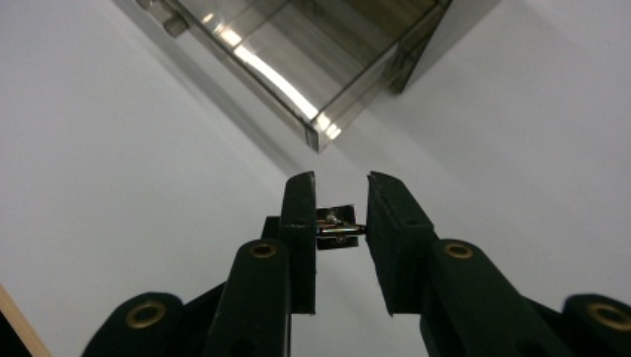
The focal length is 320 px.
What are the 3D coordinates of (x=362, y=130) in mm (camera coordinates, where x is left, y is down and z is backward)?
(-30, -30, -204)

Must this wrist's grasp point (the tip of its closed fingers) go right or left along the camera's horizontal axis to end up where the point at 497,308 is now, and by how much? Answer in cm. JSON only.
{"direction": "right", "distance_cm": 2.2}

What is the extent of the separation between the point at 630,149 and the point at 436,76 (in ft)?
0.429

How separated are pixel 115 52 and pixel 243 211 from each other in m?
0.141

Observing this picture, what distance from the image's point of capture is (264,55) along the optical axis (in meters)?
0.218

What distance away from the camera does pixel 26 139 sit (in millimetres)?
195

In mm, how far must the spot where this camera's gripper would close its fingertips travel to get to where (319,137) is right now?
46

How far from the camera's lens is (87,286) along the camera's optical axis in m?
0.173

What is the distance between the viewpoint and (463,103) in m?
0.212

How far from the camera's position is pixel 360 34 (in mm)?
206

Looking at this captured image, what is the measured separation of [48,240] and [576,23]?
37.4cm

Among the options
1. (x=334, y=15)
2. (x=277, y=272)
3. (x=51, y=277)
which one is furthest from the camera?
(x=334, y=15)

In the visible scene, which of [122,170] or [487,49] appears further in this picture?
[487,49]

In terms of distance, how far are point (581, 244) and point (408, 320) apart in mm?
113

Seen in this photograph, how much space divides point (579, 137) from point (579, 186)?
0.111ft

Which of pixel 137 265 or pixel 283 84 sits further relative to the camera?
pixel 283 84

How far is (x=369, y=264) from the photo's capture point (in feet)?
0.595

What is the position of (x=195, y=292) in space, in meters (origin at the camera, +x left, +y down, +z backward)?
(0.064, 0.062, -0.174)

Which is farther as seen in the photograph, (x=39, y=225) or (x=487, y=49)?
(x=487, y=49)

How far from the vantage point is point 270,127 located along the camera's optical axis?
7.98 inches

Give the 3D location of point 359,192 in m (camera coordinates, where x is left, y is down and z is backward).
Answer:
(-0.026, 0.009, -0.193)

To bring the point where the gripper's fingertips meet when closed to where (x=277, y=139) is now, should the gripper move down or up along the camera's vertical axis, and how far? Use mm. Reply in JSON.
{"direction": "up", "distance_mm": 31}

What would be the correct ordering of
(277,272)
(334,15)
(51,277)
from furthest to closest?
(334,15) > (51,277) > (277,272)

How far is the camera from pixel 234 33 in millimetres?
222

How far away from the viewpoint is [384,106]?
0.210m

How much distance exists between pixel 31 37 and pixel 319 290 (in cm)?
25.0

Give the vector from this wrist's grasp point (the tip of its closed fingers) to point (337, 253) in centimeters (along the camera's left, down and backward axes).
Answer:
(-0.4, 3.6, -7.0)
